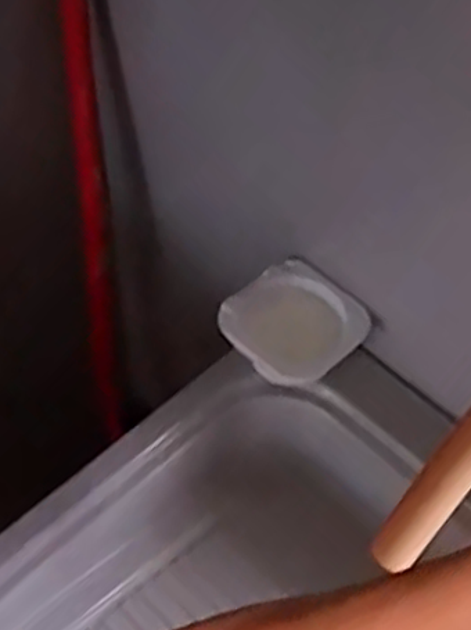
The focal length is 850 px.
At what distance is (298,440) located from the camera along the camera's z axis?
703 mm

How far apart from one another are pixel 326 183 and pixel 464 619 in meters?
0.485

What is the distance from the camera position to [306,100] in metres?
0.684

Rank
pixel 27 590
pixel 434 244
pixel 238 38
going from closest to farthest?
pixel 27 590 < pixel 238 38 < pixel 434 244

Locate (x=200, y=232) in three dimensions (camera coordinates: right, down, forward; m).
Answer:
(-0.033, -0.076, 0.795)

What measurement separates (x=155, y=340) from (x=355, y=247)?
9.39 inches

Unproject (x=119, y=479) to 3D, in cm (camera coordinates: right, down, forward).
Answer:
(-8.7, 12.4, 63.3)

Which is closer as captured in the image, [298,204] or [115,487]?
[115,487]

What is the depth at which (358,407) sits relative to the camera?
0.725 m

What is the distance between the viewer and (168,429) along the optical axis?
0.666 m

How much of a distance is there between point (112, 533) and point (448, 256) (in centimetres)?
37.2

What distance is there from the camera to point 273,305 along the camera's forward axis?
695 mm

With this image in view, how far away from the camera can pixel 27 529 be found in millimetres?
600

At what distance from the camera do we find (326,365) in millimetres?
666

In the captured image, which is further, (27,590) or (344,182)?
(344,182)

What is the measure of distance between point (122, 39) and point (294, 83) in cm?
16.3

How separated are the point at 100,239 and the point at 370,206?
0.881 ft

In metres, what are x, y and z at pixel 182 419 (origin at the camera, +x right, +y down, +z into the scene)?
(-0.042, 0.083, 0.670)

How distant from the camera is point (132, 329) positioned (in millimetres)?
873

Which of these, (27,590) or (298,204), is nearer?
(27,590)

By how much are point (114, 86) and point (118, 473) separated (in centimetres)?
34.9

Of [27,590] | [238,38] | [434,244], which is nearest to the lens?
[27,590]

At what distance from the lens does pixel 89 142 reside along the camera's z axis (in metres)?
0.784
